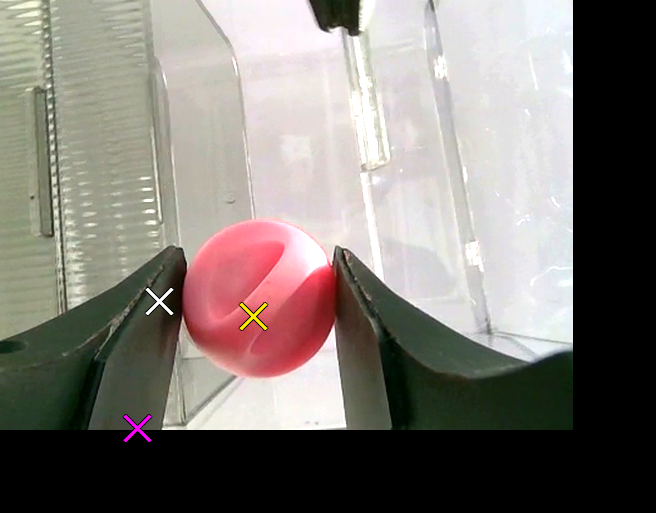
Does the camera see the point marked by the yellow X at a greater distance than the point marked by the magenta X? yep
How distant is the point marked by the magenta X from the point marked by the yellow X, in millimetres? 35 millimetres
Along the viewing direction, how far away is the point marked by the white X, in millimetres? 113 millimetres
